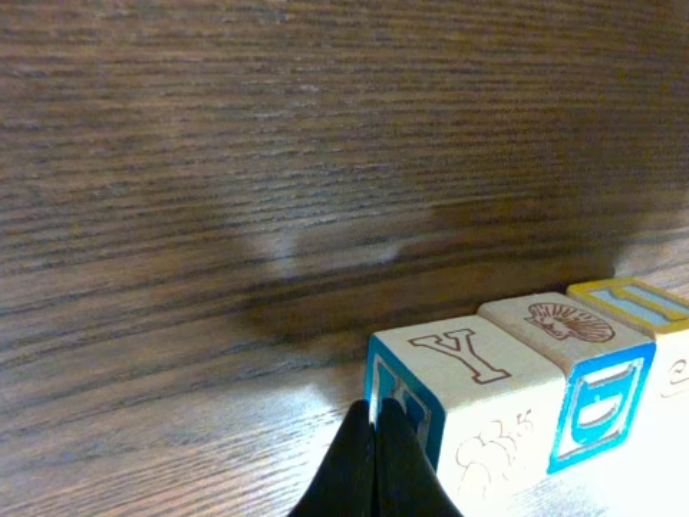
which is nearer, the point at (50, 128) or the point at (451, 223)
the point at (50, 128)

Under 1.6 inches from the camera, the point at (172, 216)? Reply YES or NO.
NO

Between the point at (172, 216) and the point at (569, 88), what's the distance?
around 3.7 inches

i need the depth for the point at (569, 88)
around 4.2 inches

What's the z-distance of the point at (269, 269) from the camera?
around 3.6 inches

